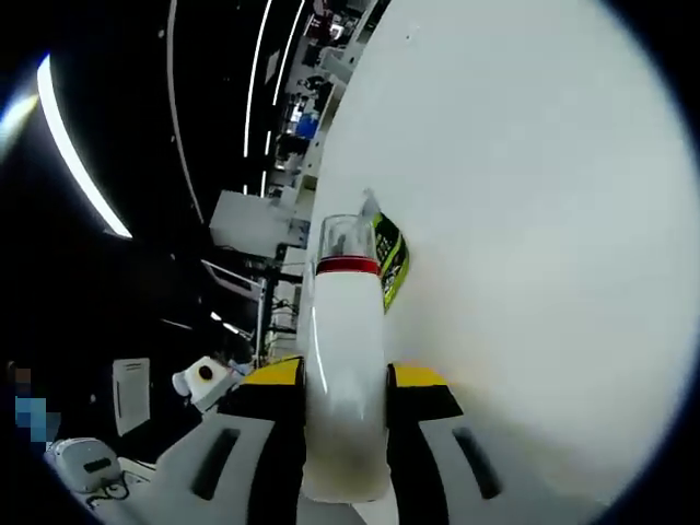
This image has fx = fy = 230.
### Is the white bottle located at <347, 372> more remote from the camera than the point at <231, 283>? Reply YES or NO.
NO.

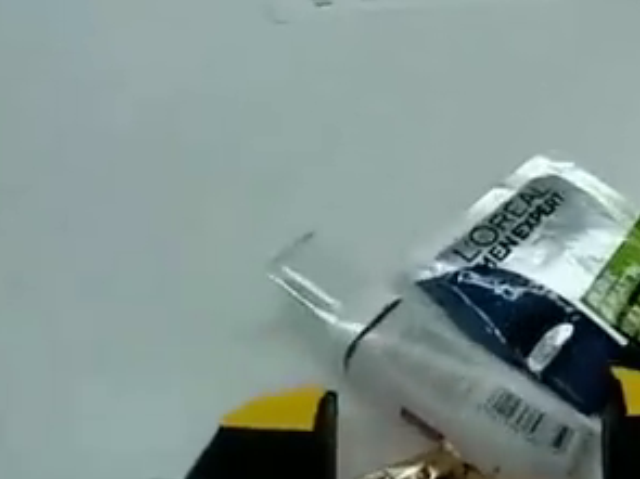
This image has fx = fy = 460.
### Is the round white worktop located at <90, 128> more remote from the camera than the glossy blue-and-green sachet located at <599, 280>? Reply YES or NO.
YES.

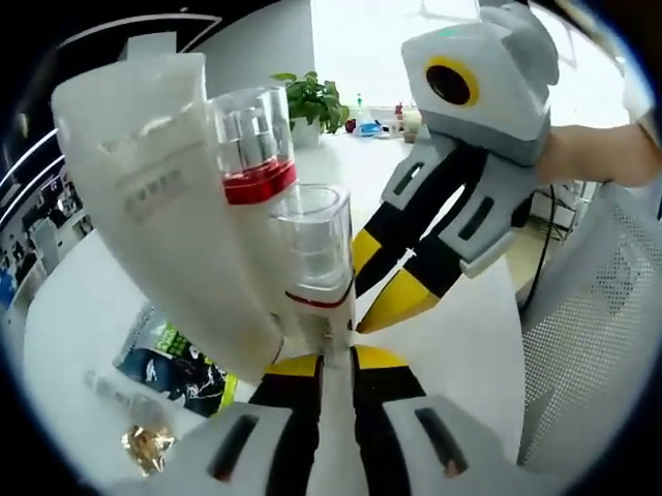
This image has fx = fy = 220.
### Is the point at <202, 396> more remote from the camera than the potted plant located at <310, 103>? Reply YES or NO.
NO.

